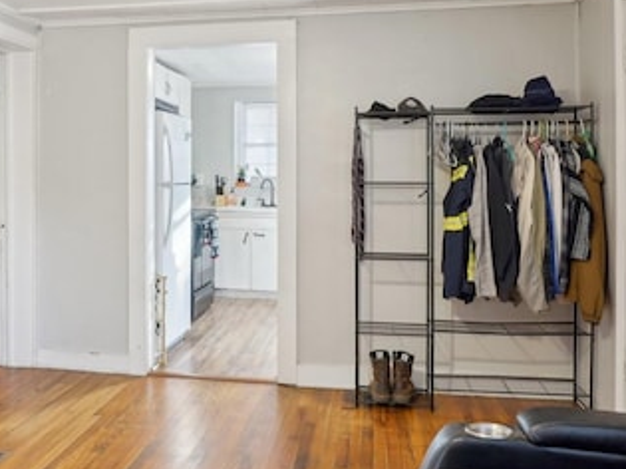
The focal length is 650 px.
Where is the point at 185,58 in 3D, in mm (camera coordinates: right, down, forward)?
(-1049, -1451, 5166)

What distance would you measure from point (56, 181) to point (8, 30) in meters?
0.99

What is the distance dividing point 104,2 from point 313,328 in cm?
226

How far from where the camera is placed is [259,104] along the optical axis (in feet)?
22.3

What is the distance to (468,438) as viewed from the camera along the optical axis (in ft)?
6.22

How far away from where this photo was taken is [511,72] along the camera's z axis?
383 centimetres

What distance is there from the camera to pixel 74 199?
4011 millimetres

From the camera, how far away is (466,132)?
388cm

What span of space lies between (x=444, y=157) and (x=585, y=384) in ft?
4.71

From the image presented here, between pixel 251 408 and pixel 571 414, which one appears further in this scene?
pixel 251 408

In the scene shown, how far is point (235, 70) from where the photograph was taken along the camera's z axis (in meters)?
5.79

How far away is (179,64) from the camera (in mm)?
5411

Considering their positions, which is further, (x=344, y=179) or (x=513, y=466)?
(x=344, y=179)

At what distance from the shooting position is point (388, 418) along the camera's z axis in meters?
3.55

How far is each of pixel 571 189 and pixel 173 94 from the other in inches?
107

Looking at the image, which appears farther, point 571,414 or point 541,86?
point 541,86

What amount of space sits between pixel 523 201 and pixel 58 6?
9.15 feet

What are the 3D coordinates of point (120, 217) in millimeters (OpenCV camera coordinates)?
(-1223, -106, 4000)

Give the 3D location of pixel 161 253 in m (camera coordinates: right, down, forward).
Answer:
(-1.03, 0.13, 4.35)

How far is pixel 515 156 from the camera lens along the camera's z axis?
3.61 metres

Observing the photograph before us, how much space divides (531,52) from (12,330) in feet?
11.8
